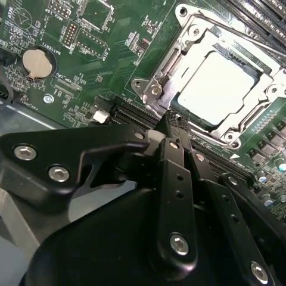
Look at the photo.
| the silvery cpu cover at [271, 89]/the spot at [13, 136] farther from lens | the silvery cpu cover at [271, 89] |
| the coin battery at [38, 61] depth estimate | 0.163 m |
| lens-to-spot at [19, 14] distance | 0.153 m |
